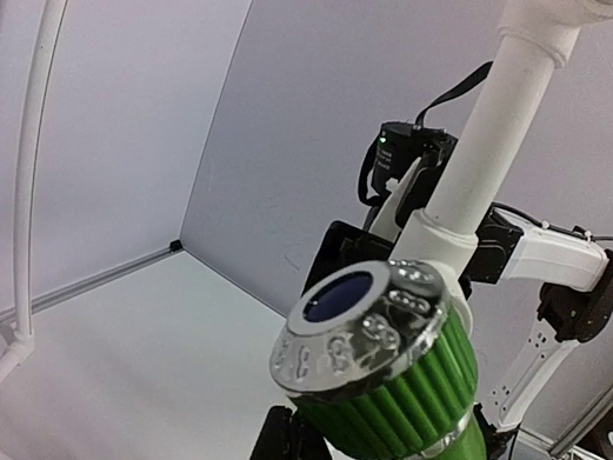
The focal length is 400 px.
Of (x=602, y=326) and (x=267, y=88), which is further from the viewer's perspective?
(x=267, y=88)

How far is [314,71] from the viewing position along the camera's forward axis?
2.472 ft

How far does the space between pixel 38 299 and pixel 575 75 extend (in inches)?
41.03

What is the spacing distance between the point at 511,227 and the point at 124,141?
642 millimetres

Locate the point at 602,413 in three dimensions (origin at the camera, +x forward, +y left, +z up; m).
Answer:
(0.629, -0.628, -0.393)

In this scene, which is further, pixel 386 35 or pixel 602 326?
pixel 386 35

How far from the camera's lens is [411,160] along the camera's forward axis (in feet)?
0.918

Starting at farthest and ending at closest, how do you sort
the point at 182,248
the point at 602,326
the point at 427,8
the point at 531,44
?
1. the point at 182,248
2. the point at 427,8
3. the point at 602,326
4. the point at 531,44

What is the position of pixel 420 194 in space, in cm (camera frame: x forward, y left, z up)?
(25.7, -7.5, 2.3)

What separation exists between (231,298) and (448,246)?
75.8 cm

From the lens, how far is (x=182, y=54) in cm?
69.1

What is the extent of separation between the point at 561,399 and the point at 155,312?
86.1 cm

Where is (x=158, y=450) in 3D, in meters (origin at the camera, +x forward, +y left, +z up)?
(0.481, 0.205, -0.312)

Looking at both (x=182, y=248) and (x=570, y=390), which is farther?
(x=182, y=248)

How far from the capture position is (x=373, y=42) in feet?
2.267

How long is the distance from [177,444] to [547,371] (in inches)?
21.08

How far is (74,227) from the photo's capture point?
2.150 ft

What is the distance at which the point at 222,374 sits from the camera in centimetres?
66.3

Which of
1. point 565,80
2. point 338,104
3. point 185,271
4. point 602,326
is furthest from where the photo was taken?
point 185,271

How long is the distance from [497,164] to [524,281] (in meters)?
0.636

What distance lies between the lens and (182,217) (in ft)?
3.193

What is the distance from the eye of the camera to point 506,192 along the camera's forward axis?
0.650 metres

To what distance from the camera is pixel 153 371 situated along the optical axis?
60.7cm
